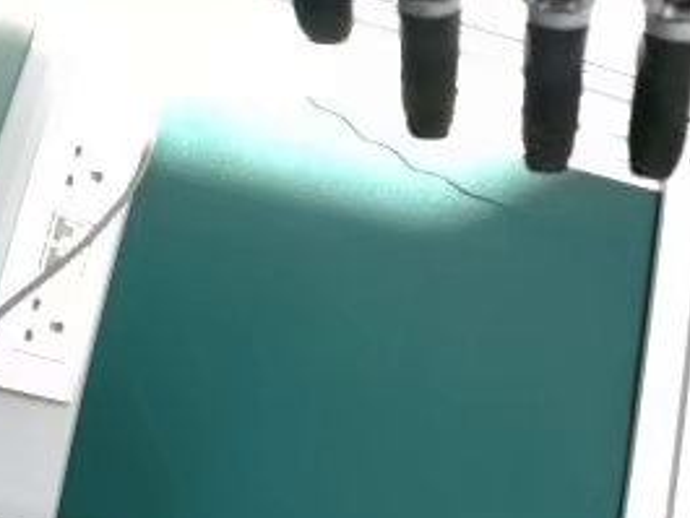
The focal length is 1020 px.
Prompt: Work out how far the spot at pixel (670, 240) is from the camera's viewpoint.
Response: Estimated at 57 centimeters.

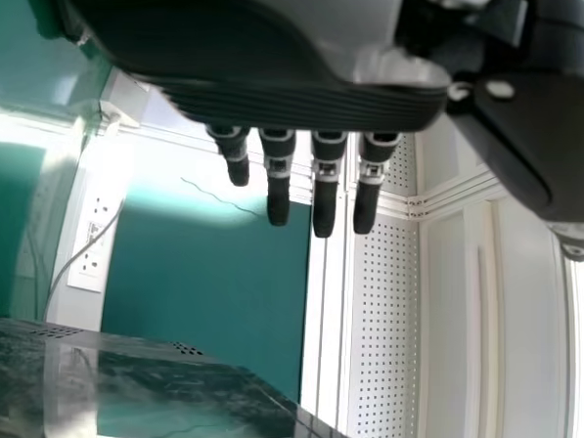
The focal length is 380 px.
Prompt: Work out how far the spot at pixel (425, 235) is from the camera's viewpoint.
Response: Estimated at 68 centimeters.

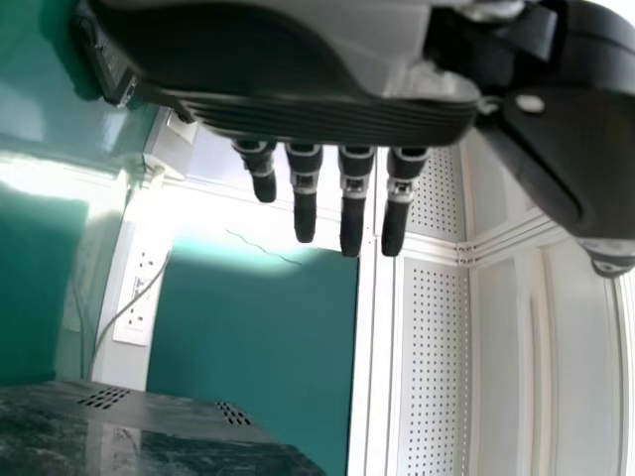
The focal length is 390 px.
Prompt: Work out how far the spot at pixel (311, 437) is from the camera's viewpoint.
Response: Estimated at 49 centimeters.

